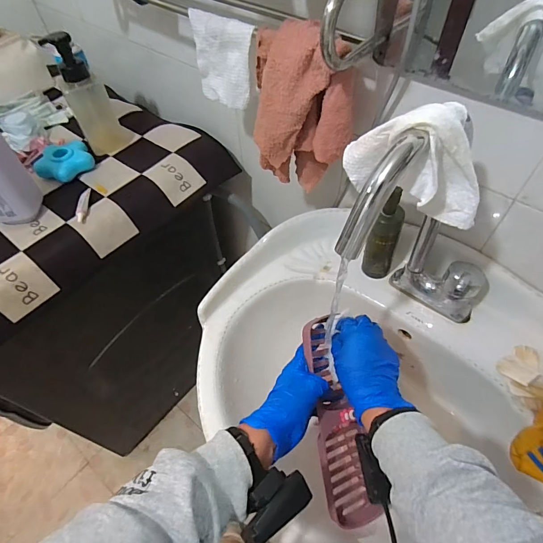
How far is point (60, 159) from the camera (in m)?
0.670
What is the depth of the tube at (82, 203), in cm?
62.8
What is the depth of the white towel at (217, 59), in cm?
50.6
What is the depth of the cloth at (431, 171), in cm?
32.7
